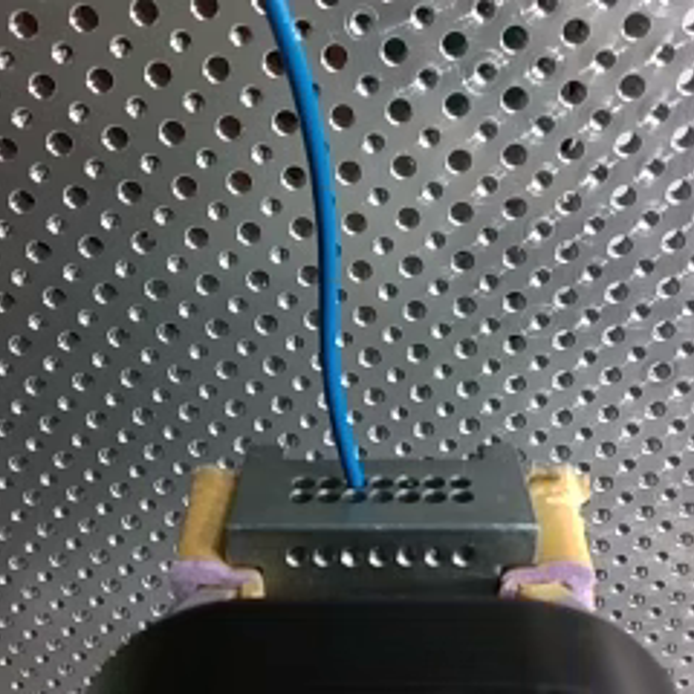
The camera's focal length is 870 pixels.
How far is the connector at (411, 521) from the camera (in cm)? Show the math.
Real size ≈ 3.9 cm
Edges: (226, 521), (536, 521)
Apparent size = 536 − 226 = 310 px
Distance = focal length × real size ÷ apparent size = 870 × 3.9 ÷ 310 = 10.9 cm
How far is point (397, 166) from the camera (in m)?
0.32
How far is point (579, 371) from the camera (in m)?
0.37
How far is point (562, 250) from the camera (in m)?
0.34
